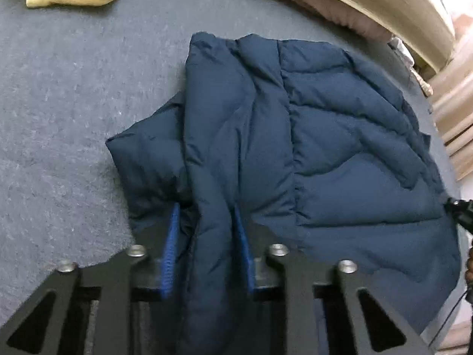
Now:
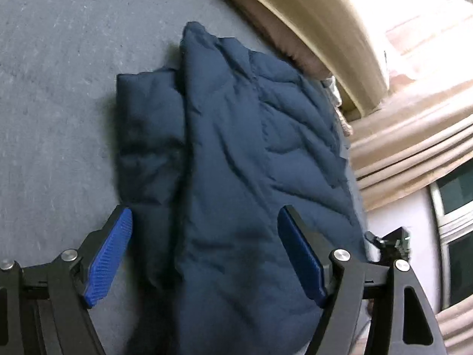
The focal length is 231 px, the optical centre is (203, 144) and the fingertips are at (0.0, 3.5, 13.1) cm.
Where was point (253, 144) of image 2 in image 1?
[277, 174]
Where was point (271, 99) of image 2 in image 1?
[311, 100]
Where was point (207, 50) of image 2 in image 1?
[214, 64]
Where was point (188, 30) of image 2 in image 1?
[193, 46]
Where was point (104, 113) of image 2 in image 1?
[108, 175]
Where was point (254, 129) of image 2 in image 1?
[279, 152]
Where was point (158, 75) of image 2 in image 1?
[153, 121]
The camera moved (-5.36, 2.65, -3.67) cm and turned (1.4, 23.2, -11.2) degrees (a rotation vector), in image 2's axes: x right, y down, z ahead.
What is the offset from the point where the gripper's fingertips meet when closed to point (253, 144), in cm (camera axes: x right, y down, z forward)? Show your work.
Same point in image 1: (277, 174)
Lens distortion: small
Corrected for the turn = (277, 174) rotated by (-1.4, -23.2, 11.2) degrees = (174, 183)
Shift in x = 174 - 253 = -79 px
Pixels from centre = 174 - 203 = -29 px
Depth = (focal length * move right - pixels from centre * move ahead) / shift = (231 * (-5.36) - (-29) * (-3.67)) / (-79) = (-1238.16 - 106.43) / (-79) = -1344.59 / (-79) = 17.0 cm
Right of the camera = (x - centre x) * depth / focal length = (253 - 203) * 17.0 / 231 = 3.7 cm
Down from the camera = (y - centre y) * depth / focal length = (144 - 144) * 17.0 / 231 = 0.0 cm
From the fingertips = (right, down, depth) - fingertips = (3.7, 0.0, 17.0) - (0.0, 3.5, 13.1) = (3.7, -3.5, 3.9) cm
If I closed now, would that point be between the fingertips? no
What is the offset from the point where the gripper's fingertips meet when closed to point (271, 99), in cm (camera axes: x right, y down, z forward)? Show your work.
Same point in image 1: (311, 100)
Lens distortion: large, but it has little effect on this depth
Corrected for the turn = (311, 100) rotated by (-1.4, -23.2, 11.2) degrees = (216, 121)
Shift in x = 216 - 271 = -55 px
Pixels from centre = 216 - 203 = 13 px
Depth = (focal length * move right - pixels from centre * move ahead) / shift = (231 * (-5.36) - 13 * (-3.67)) / (-55) = (-1238.16 - (-47.71)) / (-55) = -1190.45 / (-55) = 21.6 cm
Right of the camera ≈ 6.6 cm
Down from the camera ≈ -4.4 cm
From the fingertips = (right, down, depth) - fingertips = (6.6, -4.4, 21.6) - (0.0, 3.5, 13.1) = (6.6, -7.9, 8.5) cm
If I closed now, would that point be between the fingertips? no
